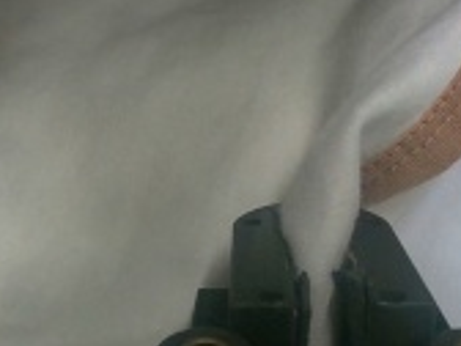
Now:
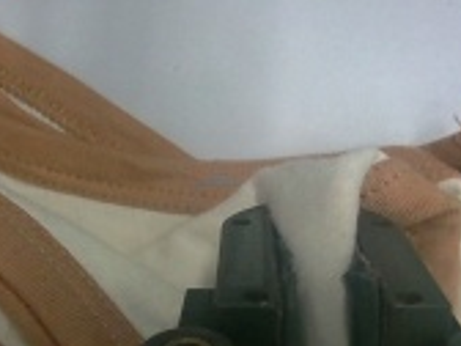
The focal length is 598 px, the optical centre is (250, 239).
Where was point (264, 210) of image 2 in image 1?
moved
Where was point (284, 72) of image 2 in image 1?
out of view
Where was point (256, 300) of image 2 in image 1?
on the gripper
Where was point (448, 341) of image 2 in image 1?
on the gripper
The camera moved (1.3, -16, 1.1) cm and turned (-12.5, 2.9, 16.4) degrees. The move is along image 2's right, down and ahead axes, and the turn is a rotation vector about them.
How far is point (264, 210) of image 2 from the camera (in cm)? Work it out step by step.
In image 1: it moved, so can't triangulate
Depth ≈ 10.6 cm
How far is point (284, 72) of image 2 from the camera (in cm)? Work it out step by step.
In image 1: out of view, so can't triangulate
Depth ≈ 13.3 cm
